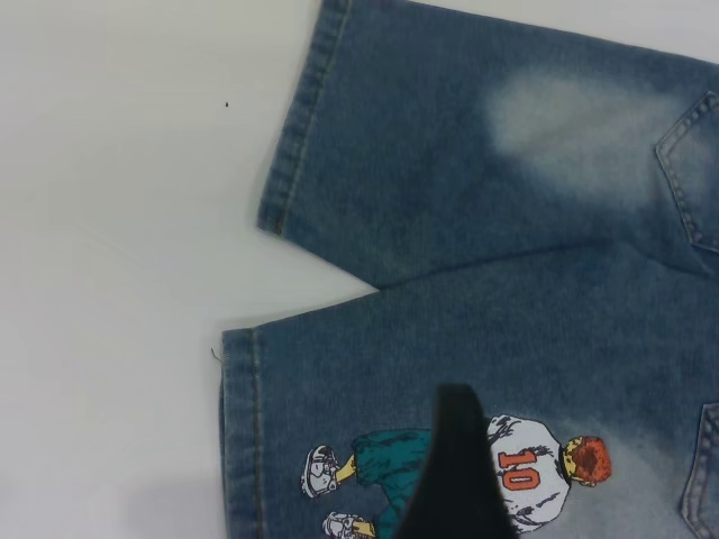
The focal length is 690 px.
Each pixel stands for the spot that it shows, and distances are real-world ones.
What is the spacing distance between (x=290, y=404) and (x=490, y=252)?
13.9cm

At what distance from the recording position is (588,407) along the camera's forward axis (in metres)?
0.363

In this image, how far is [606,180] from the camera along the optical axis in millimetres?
414

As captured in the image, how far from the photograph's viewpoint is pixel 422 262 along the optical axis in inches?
14.81

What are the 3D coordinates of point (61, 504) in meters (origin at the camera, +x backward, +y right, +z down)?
(-0.305, -0.134, 0.100)

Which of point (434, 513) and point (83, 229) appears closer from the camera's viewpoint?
point (434, 513)

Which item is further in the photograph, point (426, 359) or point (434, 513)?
point (426, 359)

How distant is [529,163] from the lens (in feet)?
1.346

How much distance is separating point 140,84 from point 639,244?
0.300m

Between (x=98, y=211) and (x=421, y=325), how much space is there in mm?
181

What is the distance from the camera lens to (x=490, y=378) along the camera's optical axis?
359 mm

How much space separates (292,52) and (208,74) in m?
0.051

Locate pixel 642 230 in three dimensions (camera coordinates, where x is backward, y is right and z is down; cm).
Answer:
(-40.4, 16.1, -2.7)

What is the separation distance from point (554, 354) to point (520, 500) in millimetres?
78

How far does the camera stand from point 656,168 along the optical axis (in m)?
0.421

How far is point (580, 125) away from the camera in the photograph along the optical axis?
0.425 meters

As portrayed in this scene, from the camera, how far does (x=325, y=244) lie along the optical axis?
374 mm

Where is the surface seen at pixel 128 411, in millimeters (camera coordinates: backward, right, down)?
(-326, -112, 63)

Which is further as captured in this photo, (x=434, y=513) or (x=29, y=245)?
(x=29, y=245)

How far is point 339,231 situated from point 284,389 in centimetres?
9.2

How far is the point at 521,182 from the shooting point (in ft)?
1.325
